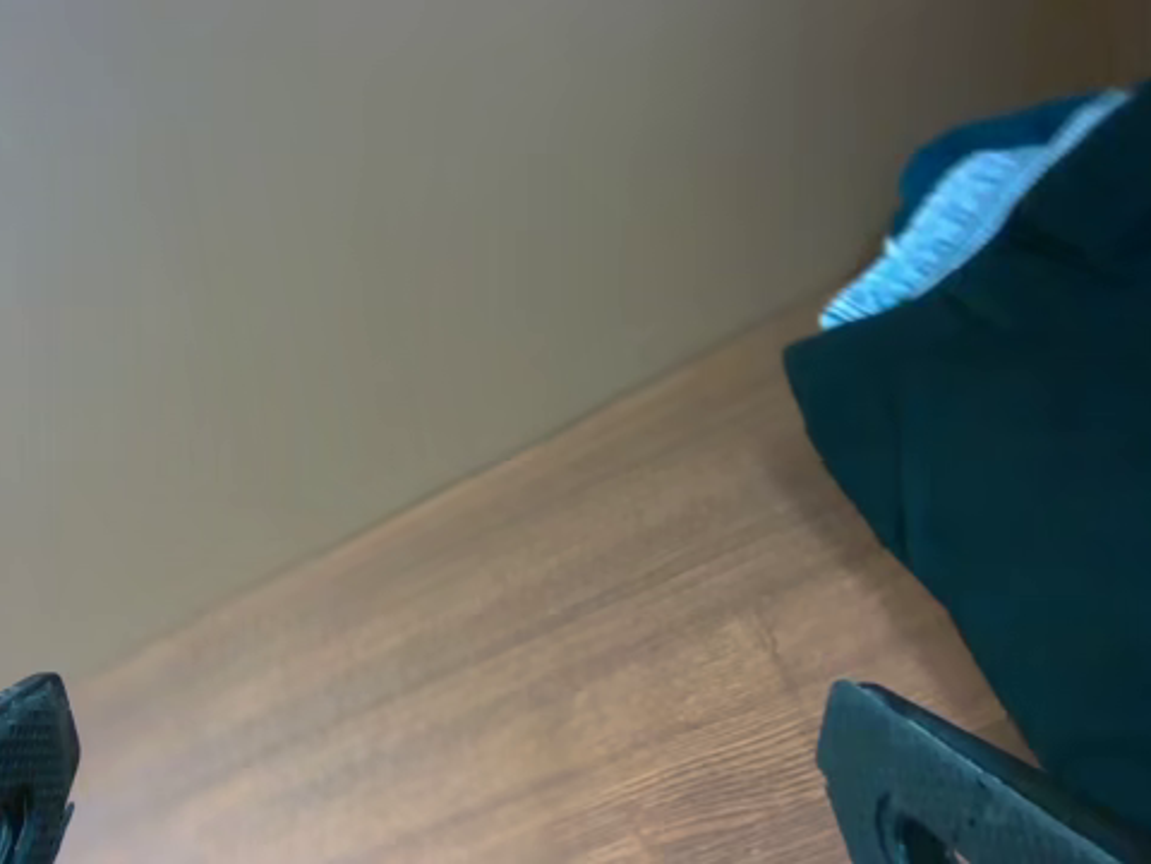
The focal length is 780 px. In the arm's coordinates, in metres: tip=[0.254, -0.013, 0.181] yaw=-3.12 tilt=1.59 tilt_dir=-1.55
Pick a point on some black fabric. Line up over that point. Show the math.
Black fabric: at (1025, 404)
Going straight down, the gripper lands: below the image
Gap right in the image ≈ 0.179 m
Gap up in the image ≈ 0.231 m
Image right, in the arm's axes = (cos(yaw), sin(yaw)) = (cos(-3.12), sin(-3.12)) = (-1.000, -0.022)
Image up, in the arm's axes = (-sin(yaw), cos(yaw)) = (0.022, -1.000)
Move = gap right × image right + gap up × image up = 0.179 × (-1.000, -0.022) + 0.231 × (0.022, -1.000) = (-0.174, -0.235) m
Target = tip + move = (0.254, -0.013) + (-0.174, -0.235) = (0.080, -0.248) m
Length of the move = √((-0.174)² + (-0.235)²) = 0.292 m
Lined up before moving (within 0.02 m)? 0.292 ≥ 0.02, so no
